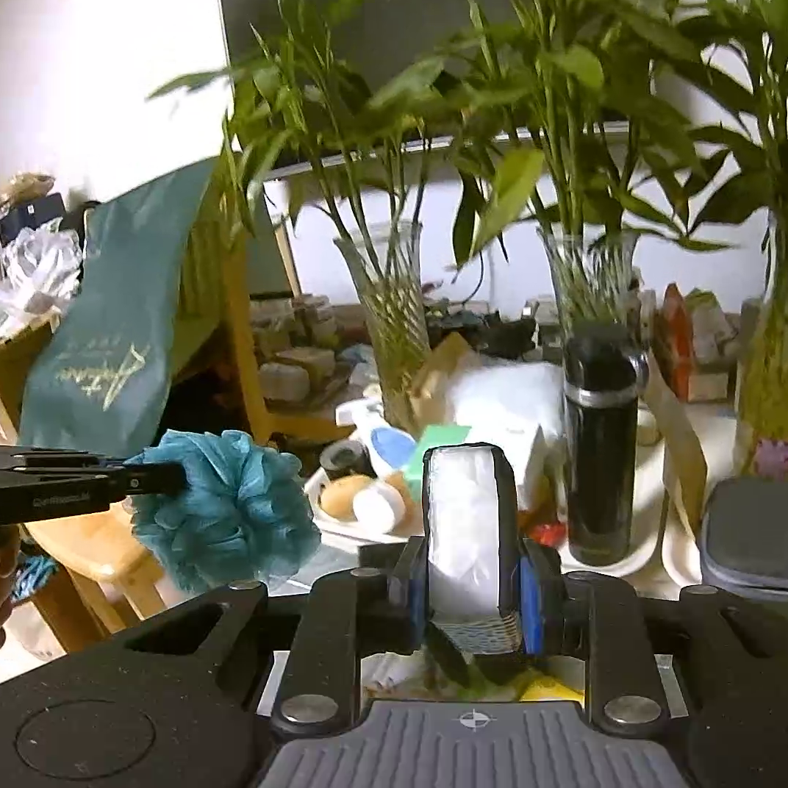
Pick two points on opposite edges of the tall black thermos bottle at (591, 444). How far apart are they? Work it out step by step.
Physical size ≈ 6.0 cm
Opposite edges: (567, 445), (635, 443)
Size in the image = √((635 − 567)² + (445 − 443)²) = 68 px
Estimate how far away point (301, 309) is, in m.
1.251
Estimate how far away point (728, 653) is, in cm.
6.5
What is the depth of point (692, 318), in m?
0.852
